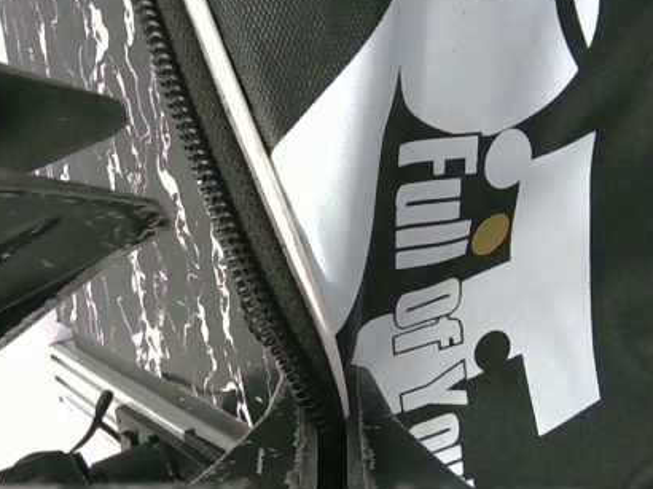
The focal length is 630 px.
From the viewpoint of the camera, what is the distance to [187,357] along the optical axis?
508 millimetres

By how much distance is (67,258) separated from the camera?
206mm

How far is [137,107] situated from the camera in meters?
0.486

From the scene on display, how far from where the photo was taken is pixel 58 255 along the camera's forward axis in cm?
20.4

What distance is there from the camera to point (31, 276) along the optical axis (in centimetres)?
20.4

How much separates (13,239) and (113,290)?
0.415 metres

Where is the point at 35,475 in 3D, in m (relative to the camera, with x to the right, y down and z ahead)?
(-0.225, 0.179, 0.472)

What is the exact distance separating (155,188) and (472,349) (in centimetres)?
37.9

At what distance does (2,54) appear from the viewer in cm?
69.2

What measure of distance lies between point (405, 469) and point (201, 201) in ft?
1.238

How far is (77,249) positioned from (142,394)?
0.426m

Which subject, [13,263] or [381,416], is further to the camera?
[13,263]

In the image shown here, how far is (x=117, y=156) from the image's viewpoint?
531 mm

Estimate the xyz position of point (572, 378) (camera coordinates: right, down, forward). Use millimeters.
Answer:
(75, 41, 185)

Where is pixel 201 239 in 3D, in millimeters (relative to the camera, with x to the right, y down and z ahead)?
(-89, -3, 452)

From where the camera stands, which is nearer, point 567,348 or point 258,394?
point 567,348

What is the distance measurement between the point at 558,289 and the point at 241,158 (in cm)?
11.7

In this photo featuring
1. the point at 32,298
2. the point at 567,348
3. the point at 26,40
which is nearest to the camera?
the point at 567,348

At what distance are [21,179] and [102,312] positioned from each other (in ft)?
1.528

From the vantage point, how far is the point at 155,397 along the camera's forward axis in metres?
0.576

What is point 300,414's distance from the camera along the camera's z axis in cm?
10.5

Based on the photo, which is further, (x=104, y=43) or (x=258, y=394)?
(x=104, y=43)

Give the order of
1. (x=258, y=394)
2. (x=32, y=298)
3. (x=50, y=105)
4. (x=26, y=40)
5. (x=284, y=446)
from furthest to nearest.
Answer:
(x=26, y=40), (x=258, y=394), (x=50, y=105), (x=32, y=298), (x=284, y=446)
